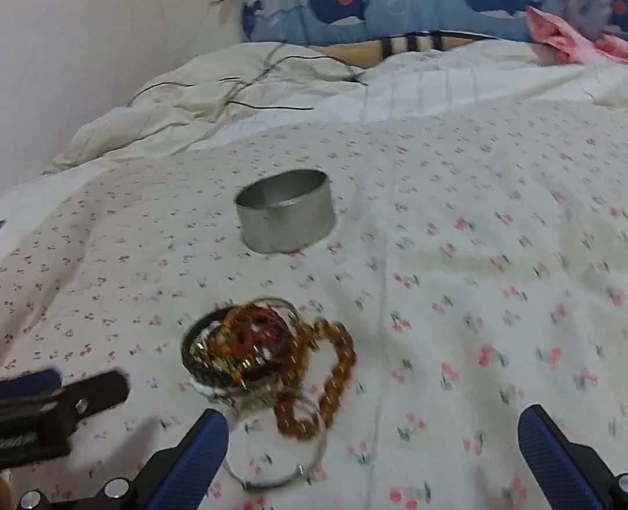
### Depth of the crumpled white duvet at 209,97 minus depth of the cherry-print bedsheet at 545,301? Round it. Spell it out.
sixty-seven centimetres

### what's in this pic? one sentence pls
A bed with a floral-print sheet, with a round metal tin and a small pile of bracelets and beads on it, and gripper fingers at the bottom edge.

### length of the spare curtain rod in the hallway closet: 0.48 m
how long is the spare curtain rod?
The spare curtain rod is 0.48 m long.

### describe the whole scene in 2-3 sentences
Dark gripper fingers with blue pads reach in from the bottom over a bed covered in a white sheet with small red and green prints. A round silver-coloured metal tin sits on the sheet behind a pile of jewelry with amber-coloured beads and a thin bangle. Rumpled white bedding and a blue patterned fabric are at the back, next to a plain pale wall.

